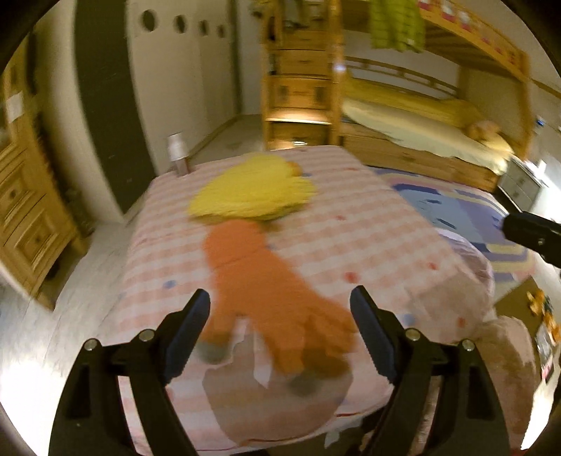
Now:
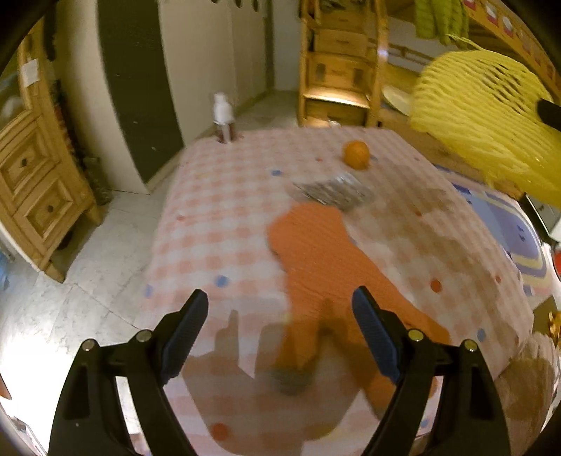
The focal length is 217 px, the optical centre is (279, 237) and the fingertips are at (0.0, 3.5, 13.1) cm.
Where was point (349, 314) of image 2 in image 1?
[258, 302]
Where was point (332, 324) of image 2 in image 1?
[245, 310]
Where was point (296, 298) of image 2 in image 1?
[218, 292]
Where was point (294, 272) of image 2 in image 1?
[218, 273]
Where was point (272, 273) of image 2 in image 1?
[206, 276]
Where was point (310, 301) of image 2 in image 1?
[228, 293]
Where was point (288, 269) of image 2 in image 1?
[216, 271]
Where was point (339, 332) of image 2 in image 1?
[251, 316]
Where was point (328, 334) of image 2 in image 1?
[242, 318]
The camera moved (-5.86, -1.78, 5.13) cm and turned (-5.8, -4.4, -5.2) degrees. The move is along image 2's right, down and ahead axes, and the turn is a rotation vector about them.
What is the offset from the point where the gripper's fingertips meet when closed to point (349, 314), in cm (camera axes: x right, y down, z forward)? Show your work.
Match in image 1: (258, 302)
Lens distortion: too large to triangulate
Depth ≈ 14.4 cm
Right of the camera ≈ 5.1 cm
Down from the camera ≈ 5.6 cm
Offset = (right, down, depth) - fingertips = (5.1, 5.6, 14.4) - (0.0, 3.5, 13.1) = (5.1, 2.1, 1.3) cm
If I closed now, would that point be between the fingertips? no
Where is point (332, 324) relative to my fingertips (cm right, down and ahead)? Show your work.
Match in image 1: (245, 310)
Lens distortion: too large to triangulate
Depth ≈ 14.1 cm
Right of the camera ≈ 3.7 cm
Down from the camera ≈ 6.2 cm
Offset = (right, down, depth) - fingertips = (3.7, 6.2, 14.1) - (0.0, 3.5, 13.1) = (3.7, 2.7, 1.0) cm
If I closed now, would that point be between the fingertips? no
